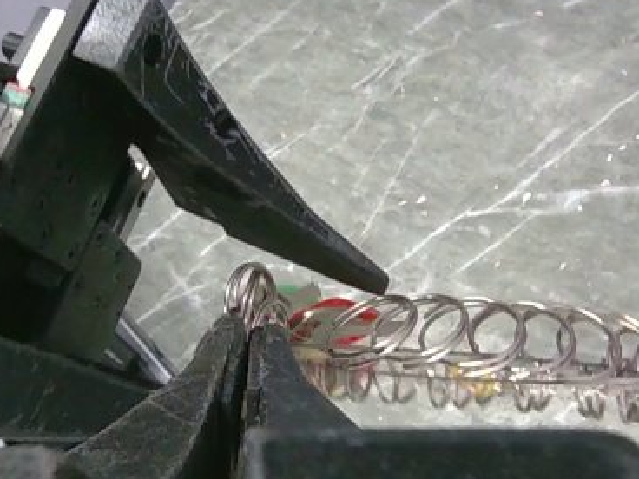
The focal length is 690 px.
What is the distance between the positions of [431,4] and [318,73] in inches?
3.77

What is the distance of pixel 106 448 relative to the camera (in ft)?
0.263

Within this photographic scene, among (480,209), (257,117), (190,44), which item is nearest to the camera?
(480,209)

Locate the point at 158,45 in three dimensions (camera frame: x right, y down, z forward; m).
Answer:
(-0.038, -0.045, 0.158)

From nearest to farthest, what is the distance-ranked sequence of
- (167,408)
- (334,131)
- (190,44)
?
(167,408)
(334,131)
(190,44)

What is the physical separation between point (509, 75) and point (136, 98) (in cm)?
35.5

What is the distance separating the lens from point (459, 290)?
17.28 inches

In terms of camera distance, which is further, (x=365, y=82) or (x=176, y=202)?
(x=365, y=82)

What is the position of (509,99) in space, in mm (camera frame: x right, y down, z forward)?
(124, -91, 455)

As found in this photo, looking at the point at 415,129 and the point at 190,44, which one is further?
the point at 190,44

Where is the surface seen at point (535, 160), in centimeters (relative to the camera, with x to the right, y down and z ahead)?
(13.5, -4.9, 43.8)

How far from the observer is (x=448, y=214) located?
454mm

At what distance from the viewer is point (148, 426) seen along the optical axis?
0.288ft

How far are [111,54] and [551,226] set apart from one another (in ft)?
1.097

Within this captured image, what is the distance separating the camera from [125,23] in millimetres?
149

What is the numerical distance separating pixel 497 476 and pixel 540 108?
0.437 m

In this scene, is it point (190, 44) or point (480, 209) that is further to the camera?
point (190, 44)

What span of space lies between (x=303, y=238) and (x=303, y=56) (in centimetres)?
36.2

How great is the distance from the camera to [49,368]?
14.8 centimetres

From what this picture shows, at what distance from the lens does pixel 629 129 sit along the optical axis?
0.418m

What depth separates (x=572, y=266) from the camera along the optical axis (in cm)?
41.3

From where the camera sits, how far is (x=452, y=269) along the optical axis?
44.4 cm

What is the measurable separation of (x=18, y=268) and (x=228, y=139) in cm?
6.4
